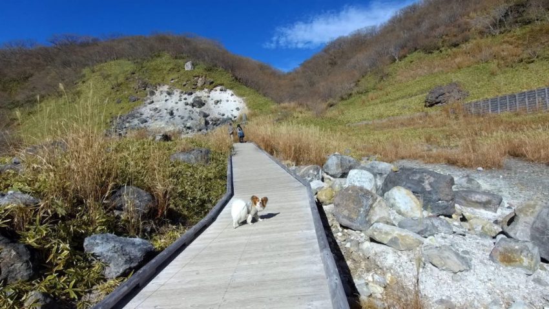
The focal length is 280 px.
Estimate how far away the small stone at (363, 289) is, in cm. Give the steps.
Edges: (359, 279), (367, 296)
Actual span ≈ 22.2 cm
Span in the image = sqrt((367 - 359)^2 + (296 - 279)^2) = 19 px
Distance = focal length * actual span / span in the image = 280 * 22.2 / 19 = 327.2 cm
